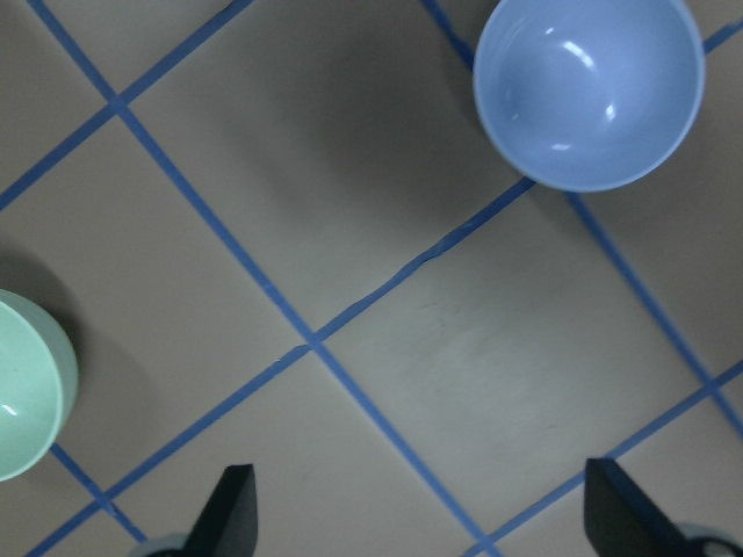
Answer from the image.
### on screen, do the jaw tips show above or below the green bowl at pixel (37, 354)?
The jaw tips appear below the green bowl at pixel (37, 354) in the image.

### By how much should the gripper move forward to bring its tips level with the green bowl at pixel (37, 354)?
Around 280 millimeters to go.

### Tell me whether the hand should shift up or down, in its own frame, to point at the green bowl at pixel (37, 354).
The gripper should go down.

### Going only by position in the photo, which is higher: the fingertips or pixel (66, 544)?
In the photo, the fingertips appear higher than pixel (66, 544).

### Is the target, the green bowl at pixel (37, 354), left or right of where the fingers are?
Left!

